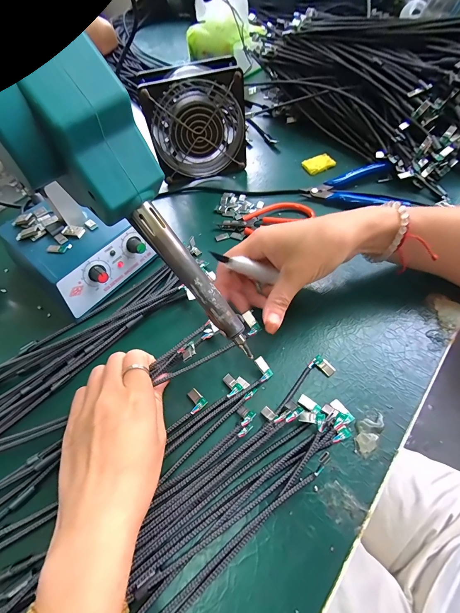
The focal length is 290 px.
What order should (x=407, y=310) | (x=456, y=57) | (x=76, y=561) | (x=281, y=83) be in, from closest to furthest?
(x=76, y=561) → (x=407, y=310) → (x=456, y=57) → (x=281, y=83)

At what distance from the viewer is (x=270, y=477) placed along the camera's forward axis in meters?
0.203

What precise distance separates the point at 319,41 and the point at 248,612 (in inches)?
24.43

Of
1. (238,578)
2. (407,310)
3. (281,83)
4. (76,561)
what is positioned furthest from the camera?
(281,83)

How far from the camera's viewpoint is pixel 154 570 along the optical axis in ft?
0.589

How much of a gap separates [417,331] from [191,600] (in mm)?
261

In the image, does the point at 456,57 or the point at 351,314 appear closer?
the point at 351,314

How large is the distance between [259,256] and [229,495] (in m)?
0.181

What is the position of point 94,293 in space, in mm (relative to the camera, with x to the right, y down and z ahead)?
(-137, -13, 289)

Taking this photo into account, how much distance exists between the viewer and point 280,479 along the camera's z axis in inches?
7.97

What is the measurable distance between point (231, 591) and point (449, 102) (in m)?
0.509

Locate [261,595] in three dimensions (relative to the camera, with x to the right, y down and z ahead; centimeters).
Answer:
(1.9, 17.7, 17.4)

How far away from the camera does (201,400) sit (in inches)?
9.30

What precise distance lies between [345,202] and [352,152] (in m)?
0.114

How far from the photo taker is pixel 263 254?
0.236m

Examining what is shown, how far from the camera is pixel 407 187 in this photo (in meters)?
0.356

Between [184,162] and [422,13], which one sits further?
[422,13]

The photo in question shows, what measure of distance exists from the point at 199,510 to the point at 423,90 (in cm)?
48.3

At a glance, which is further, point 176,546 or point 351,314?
point 351,314

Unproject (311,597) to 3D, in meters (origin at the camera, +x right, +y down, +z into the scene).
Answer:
(0.049, 0.175, 0.171)

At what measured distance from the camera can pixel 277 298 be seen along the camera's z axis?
0.231 m

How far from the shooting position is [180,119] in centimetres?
33.9

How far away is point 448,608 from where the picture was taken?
0.912 ft
